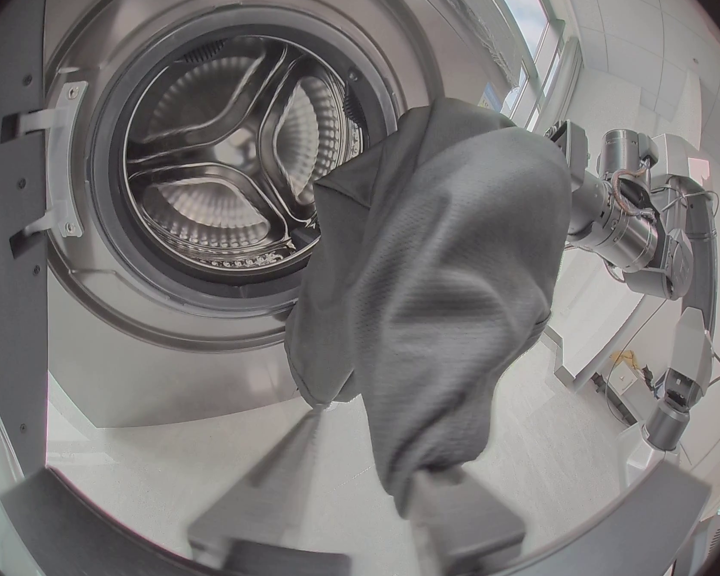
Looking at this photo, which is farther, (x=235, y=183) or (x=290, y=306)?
(x=235, y=183)

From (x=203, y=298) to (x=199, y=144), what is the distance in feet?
1.028

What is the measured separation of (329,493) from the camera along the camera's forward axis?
0.969ft

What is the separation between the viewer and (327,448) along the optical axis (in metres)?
0.374

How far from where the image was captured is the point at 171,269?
0.685 ft

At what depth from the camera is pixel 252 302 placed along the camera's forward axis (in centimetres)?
26.2

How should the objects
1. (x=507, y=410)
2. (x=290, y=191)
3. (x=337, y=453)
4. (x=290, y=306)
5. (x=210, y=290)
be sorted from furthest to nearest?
(x=507, y=410), (x=290, y=191), (x=337, y=453), (x=290, y=306), (x=210, y=290)

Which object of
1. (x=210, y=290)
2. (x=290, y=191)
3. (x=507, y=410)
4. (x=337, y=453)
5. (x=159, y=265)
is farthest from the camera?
(x=507, y=410)

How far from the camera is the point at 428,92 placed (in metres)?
0.204

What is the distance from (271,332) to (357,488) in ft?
1.078

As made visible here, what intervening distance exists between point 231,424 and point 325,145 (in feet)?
2.062

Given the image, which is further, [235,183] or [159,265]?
[235,183]

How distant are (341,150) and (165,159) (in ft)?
1.269

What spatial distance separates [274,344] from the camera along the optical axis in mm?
317

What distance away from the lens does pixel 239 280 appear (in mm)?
290

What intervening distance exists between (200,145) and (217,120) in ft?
0.180

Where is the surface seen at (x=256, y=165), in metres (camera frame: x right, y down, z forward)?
(-0.210, -0.253, 0.396)

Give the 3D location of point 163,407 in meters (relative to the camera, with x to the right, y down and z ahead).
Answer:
(-0.302, 0.185, 0.243)

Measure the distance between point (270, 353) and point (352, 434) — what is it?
0.875 ft

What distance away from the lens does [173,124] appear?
0.866 ft

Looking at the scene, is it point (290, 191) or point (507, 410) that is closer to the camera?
point (290, 191)

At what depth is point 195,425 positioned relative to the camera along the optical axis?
0.289 meters

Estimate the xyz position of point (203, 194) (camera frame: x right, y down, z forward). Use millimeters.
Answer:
(-324, -198, 381)
